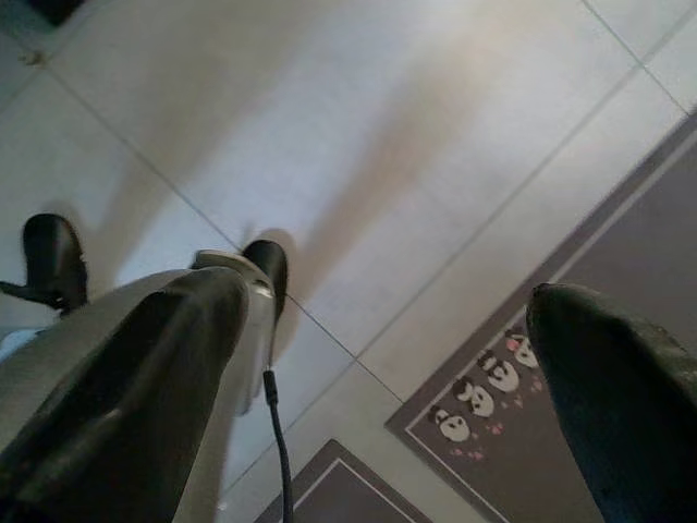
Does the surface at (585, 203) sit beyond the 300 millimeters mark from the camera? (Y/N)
Y

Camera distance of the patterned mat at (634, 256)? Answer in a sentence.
The camera sees the patterned mat at (634, 256) at a depth of 619 millimeters.

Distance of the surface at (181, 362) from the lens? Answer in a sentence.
The estimated depth of the surface at (181, 362) from the camera is 70 millimeters.

